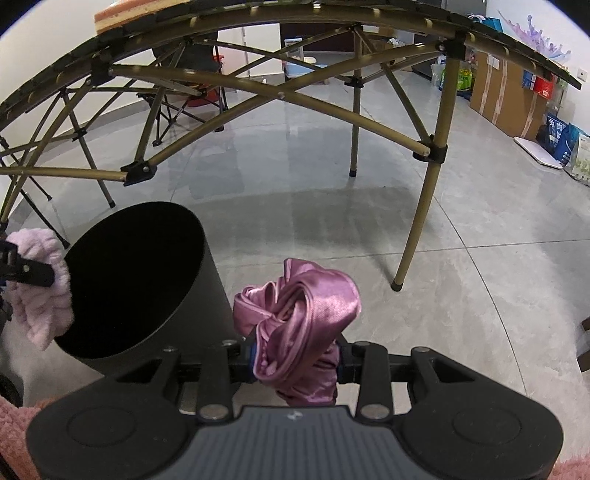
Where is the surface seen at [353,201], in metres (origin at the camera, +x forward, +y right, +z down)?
(0.726, 0.155, -0.181)

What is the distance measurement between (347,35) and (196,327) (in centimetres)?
428.8

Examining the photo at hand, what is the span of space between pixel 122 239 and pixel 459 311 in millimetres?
626

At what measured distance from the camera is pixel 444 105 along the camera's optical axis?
257 millimetres

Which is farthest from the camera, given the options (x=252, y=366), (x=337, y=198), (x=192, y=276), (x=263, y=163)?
(x=263, y=163)

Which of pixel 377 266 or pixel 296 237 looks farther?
pixel 296 237

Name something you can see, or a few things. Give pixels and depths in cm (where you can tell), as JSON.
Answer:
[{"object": "bin", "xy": [139, 280], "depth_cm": 38.5}, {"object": "lilac scrunchie", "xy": [36, 295]}, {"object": "shiny pink satin scrunchie", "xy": [302, 314]}]

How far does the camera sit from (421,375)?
72 millimetres

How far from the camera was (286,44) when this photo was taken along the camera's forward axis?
1407 mm

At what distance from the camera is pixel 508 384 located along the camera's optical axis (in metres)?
0.39

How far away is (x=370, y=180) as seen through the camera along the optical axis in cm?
79.2

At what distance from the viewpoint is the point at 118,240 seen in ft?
1.07

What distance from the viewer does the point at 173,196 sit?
78.5 cm

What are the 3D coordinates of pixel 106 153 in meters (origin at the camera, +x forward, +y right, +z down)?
(1.120, -1.023, -0.613)

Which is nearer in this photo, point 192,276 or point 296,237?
point 192,276

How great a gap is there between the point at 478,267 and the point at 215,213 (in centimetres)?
69.8

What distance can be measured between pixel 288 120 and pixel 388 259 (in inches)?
34.51

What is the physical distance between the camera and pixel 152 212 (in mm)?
320
